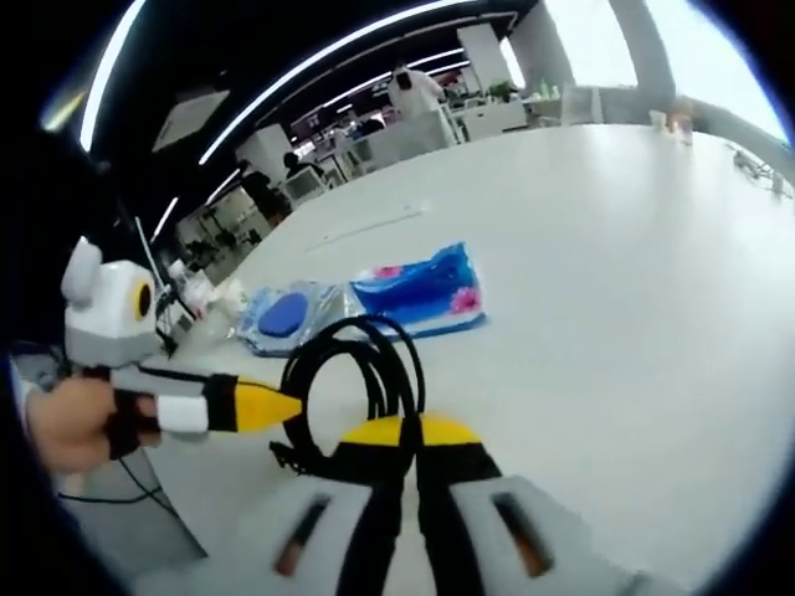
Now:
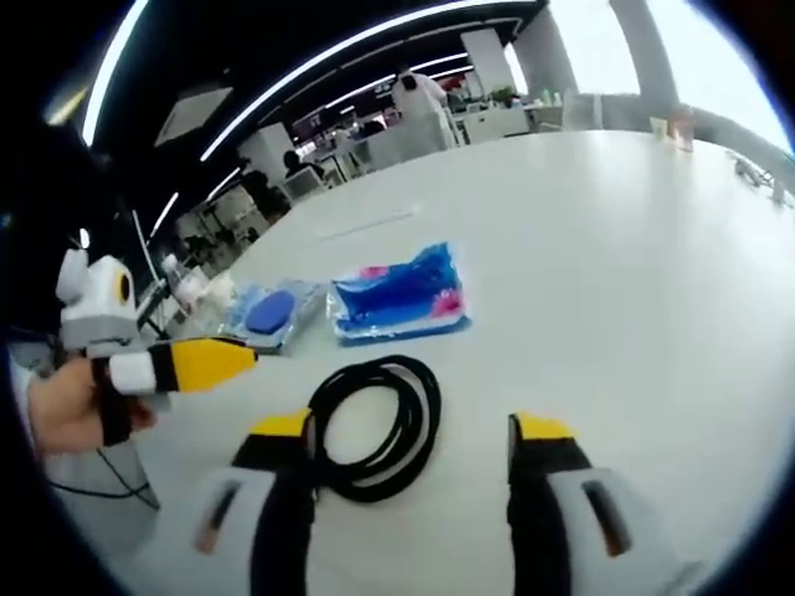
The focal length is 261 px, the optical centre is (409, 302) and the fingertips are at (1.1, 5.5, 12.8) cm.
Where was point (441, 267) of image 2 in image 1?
[458, 266]
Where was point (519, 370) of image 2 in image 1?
[536, 365]
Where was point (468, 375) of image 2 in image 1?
[489, 370]
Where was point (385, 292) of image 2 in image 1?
[403, 291]
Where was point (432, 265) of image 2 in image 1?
[450, 264]
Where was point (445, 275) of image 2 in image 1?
[462, 273]
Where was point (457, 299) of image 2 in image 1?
[474, 297]
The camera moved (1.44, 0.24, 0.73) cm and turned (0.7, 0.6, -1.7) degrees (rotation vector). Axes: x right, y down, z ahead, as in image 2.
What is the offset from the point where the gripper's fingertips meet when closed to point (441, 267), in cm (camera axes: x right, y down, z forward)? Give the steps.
In image 1: (458, 266)
Lens distortion: small
Without the rotation = (458, 266) rotated by (-0.7, -0.6, 1.7) degrees = (456, 271)
Disparity in x = 456 - 441 = 15 px
Pixels from centre = 456 - 409 = 47 px
Depth = (focal length * move right - pixels from centre * move ahead) / disparity = (261 * 1.44 - 47 * 0.73) / 15 = (375.84 - 34.31) / 15 = 341.53 / 15 = 22.8 cm
Right of the camera = (x - centre x) * depth / focal length = (441 - 409) * 22.8 / 261 = 2.8 cm
Down from the camera = (y - centre y) * depth / focal length = (267 - 302) * 22.8 / 261 = -3.1 cm
Offset = (right, down, depth) - fingertips = (2.8, -3.1, 22.8) - (1.1, 5.5, 12.8) = (1.7, -8.6, 10.0) cm
Between the fingers? no
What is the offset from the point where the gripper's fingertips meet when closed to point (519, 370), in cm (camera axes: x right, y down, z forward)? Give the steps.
In image 1: (536, 365)
Lens distortion: too large to triangulate
Depth ≈ 16.2 cm
Right of the camera ≈ 7.5 cm
Down from the camera ≈ 4.7 cm
Offset = (right, down, depth) - fingertips = (7.5, 4.7, 16.2) - (1.1, 5.5, 12.8) = (6.4, -0.8, 3.4) cm
Between the fingers? no
